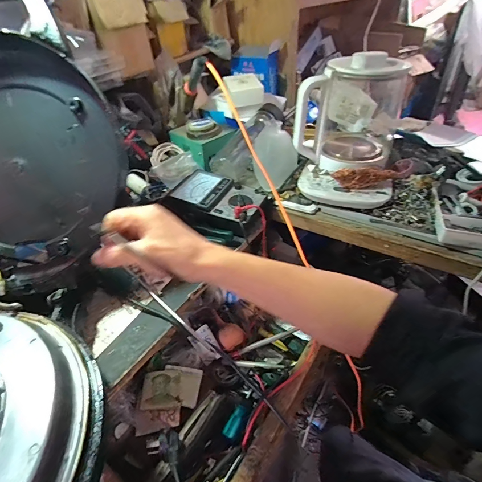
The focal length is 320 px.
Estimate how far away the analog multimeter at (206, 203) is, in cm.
61.6
